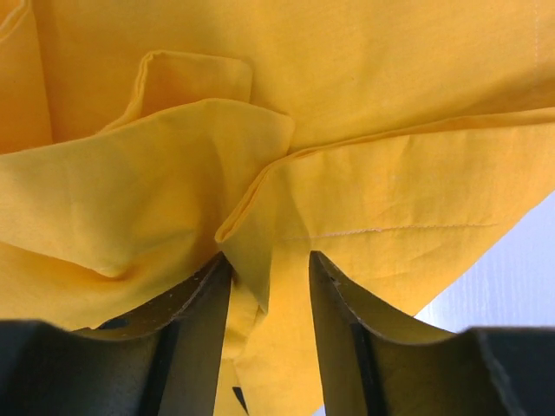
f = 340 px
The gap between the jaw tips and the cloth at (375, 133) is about 3 inches.
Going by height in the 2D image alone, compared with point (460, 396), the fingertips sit higher.
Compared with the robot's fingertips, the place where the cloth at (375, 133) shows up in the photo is higher.
